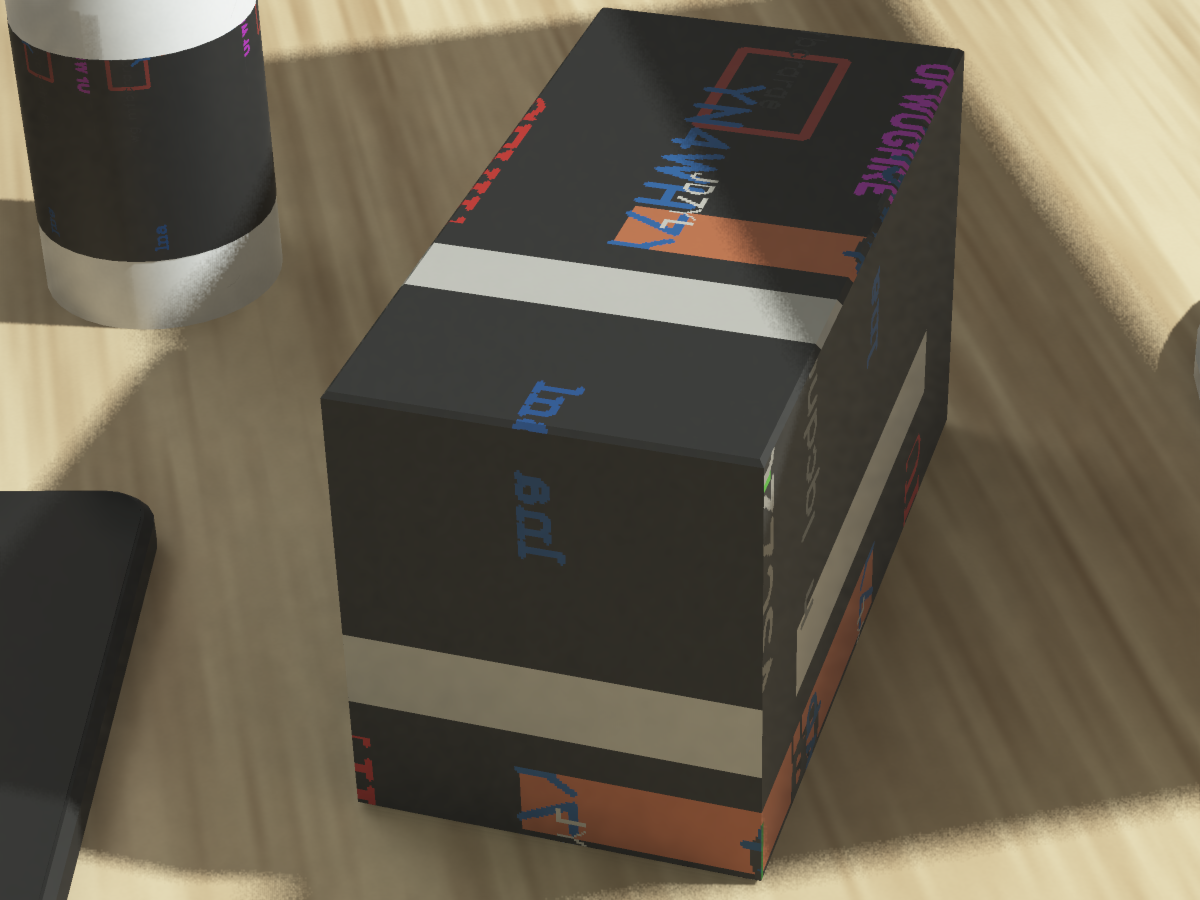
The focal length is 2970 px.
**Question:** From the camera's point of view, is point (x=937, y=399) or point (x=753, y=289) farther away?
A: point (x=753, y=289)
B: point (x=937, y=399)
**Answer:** B

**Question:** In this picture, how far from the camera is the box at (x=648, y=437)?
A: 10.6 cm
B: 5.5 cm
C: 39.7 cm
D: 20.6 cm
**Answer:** C

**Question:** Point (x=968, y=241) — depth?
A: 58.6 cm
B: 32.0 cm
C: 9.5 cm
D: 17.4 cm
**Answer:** A

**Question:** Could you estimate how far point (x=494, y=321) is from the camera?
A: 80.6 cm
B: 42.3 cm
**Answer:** B

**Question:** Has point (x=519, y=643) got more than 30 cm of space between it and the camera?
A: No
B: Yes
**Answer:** B

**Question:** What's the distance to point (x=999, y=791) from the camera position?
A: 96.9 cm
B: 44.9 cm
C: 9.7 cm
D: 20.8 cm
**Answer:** B

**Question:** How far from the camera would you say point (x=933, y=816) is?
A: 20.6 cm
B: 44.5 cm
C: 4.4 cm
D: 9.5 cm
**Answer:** B

